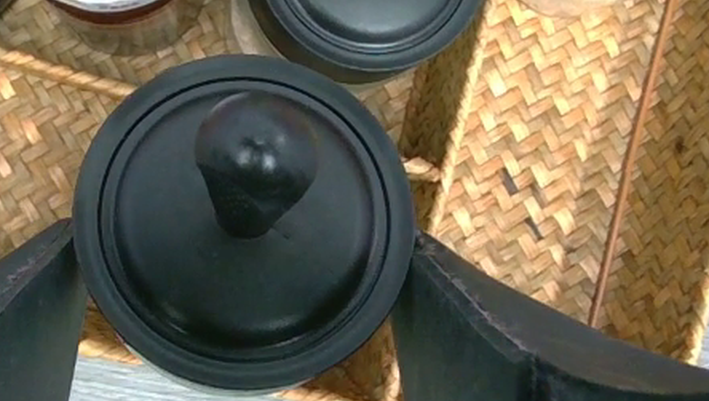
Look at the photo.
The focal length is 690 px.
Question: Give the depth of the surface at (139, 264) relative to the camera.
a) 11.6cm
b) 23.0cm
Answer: a)

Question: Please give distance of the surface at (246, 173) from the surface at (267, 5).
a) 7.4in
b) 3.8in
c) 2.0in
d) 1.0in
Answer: b)

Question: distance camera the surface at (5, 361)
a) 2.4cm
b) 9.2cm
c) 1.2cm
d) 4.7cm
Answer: b)

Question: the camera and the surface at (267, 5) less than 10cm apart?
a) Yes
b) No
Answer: b)

